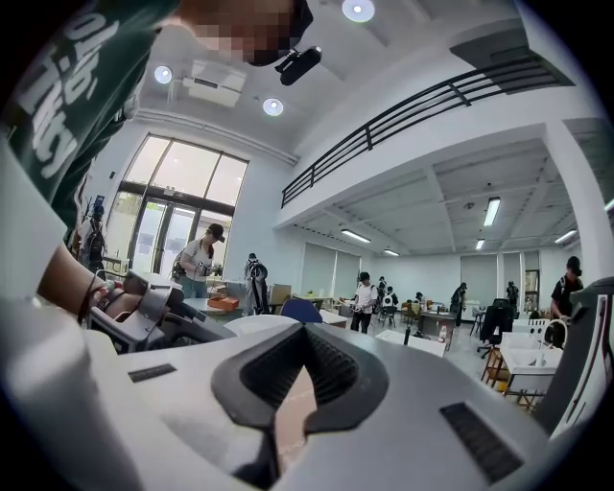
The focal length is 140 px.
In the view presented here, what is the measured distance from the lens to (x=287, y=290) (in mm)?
4298

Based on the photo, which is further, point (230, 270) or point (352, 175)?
point (230, 270)

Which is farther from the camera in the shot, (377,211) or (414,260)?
(414,260)

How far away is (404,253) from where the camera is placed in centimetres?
482.4

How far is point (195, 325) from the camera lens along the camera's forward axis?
147 mm

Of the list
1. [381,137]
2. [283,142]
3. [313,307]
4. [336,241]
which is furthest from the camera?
[336,241]

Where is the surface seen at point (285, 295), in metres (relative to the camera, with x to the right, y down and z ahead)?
(-0.647, 1.338, 4.243)

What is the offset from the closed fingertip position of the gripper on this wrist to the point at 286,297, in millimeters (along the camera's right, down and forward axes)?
(-613, 1348, 4147)

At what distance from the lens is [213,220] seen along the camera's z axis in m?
3.577

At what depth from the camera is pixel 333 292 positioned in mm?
5547

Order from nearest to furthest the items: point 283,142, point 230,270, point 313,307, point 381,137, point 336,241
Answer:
point 313,307 < point 381,137 < point 230,270 < point 283,142 < point 336,241

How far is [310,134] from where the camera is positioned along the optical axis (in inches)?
130.70

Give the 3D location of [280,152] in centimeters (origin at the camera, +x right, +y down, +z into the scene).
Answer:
(-83.6, -314.2, 405.9)

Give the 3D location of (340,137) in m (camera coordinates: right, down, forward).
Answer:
(0.742, -2.551, 2.711)

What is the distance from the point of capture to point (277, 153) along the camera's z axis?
410.7cm

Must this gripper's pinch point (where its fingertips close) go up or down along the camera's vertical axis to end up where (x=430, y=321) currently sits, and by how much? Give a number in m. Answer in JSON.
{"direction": "down", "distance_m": 1.499}

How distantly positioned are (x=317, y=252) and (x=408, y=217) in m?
3.135

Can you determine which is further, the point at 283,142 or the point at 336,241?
the point at 336,241

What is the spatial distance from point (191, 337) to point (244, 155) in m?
5.218

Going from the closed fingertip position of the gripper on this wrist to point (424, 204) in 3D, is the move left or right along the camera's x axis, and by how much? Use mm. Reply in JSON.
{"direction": "right", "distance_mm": 2096}

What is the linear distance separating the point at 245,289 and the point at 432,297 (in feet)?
18.689

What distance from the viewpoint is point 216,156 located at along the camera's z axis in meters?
3.563

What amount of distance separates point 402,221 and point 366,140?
210.2cm

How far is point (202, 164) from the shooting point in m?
3.347

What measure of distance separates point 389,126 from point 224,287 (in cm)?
424.3

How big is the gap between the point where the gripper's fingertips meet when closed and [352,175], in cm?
222.6

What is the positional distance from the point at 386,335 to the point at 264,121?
5793 millimetres
